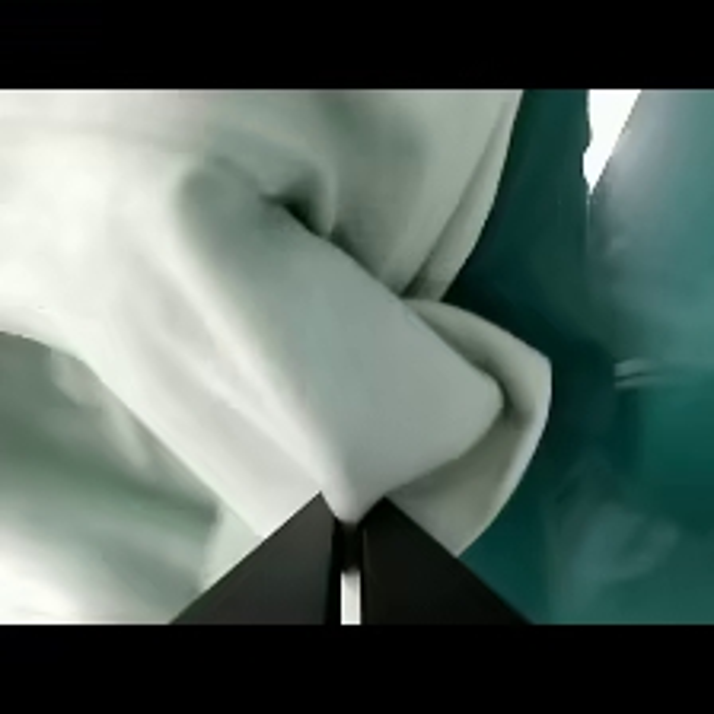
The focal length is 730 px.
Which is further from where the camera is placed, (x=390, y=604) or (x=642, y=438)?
(x=642, y=438)

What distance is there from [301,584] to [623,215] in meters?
0.10

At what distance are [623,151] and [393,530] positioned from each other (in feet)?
0.29

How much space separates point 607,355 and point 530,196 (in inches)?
1.48

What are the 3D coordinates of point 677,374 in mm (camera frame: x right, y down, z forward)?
(74, -4, 148)

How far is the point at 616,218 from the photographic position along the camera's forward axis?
14.9 cm

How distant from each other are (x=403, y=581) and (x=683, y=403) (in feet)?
0.24

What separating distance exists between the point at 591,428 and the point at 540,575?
0.04m

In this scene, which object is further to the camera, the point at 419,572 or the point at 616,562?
the point at 616,562

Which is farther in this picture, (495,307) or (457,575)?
(495,307)

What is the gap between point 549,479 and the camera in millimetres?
168

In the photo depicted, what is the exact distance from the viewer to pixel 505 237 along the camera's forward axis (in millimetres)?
161

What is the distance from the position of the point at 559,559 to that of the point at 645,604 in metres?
0.02

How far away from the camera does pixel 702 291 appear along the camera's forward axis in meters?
0.14

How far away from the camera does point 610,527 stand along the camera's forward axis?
163mm

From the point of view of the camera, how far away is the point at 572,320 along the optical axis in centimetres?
15.8

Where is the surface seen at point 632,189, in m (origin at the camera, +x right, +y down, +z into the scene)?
(0.064, -0.041, 0.146)

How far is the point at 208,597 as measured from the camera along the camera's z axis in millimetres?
112

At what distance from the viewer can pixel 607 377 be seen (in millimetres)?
156

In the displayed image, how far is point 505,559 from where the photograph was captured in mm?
177

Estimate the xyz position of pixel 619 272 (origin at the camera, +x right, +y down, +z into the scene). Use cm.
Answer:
(6.4, -2.6, 15.0)
